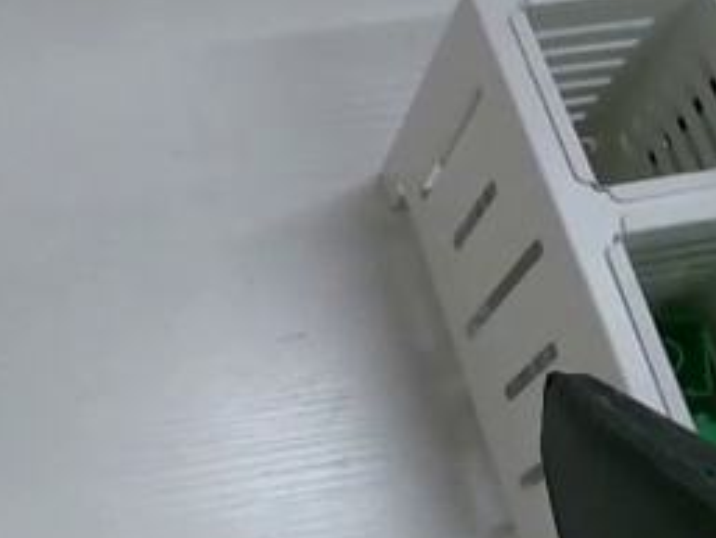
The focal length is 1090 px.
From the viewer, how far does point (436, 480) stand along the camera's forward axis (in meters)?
0.438

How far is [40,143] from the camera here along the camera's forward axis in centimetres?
46.7

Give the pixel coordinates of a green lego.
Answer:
(700, 374)

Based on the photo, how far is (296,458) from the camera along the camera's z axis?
43.0cm

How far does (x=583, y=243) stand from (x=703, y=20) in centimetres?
12.1

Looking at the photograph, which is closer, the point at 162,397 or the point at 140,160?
the point at 162,397

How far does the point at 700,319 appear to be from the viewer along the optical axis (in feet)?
1.429

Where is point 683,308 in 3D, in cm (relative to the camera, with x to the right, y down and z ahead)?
(12.7, 1.5, 44.1)

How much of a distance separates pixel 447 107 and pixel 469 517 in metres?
0.160

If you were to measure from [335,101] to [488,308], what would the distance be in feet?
0.473

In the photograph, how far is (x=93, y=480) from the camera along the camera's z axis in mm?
410

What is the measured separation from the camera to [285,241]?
471mm

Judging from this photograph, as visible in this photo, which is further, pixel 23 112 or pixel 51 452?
pixel 23 112

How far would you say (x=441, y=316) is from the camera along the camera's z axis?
18.56 inches

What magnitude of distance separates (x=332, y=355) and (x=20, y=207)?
0.146m

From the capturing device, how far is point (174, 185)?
0.471 metres

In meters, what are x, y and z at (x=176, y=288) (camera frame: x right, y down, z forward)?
(-0.076, 0.008, 0.451)
